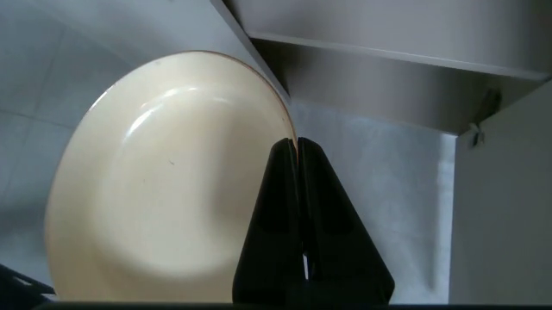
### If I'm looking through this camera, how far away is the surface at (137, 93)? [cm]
16.9cm.

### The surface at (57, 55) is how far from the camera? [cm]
58.1cm.

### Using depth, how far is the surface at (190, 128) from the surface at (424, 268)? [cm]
72.5cm.

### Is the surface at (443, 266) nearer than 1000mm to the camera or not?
Yep.

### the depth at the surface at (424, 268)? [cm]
68.3cm.

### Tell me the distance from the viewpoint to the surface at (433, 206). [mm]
695mm.

